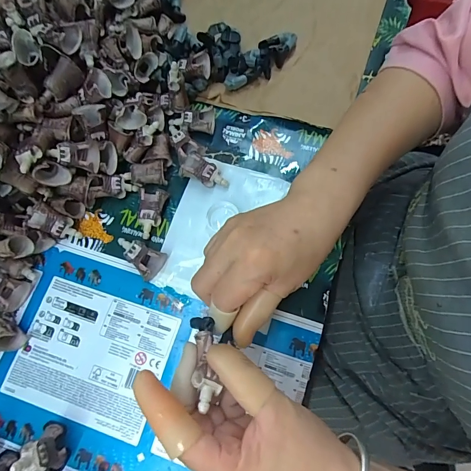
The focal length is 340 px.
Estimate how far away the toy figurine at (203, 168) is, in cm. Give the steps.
Endpoints: (180, 164), (228, 185)
Physical span ≈ 5.3 cm
Span in the image = √((228 − 180)² + (185 − 164)²) = 52 px
Distance from the camera = focal length × physical span / span in the image = 340 × 5.3 / 52 = 34.7 cm
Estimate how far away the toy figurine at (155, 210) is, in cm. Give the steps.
Endpoints: (149, 192), (146, 240)
Physical span ≈ 4.7 cm
Span in the image = √((149 − 146)² + (240 − 192)²) = 48 px
Distance from the camera = focal length × physical span / span in the image = 340 × 4.7 / 48 = 33.3 cm
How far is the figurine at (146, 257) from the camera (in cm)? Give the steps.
Endpoints: (117, 239), (165, 262)
Physical span ≈ 5.1 cm
Span in the image = √((165 − 117)² + (262 − 239)²) = 53 px
Distance from the camera = focal length × physical span / span in the image = 340 × 5.1 / 53 = 32.7 cm
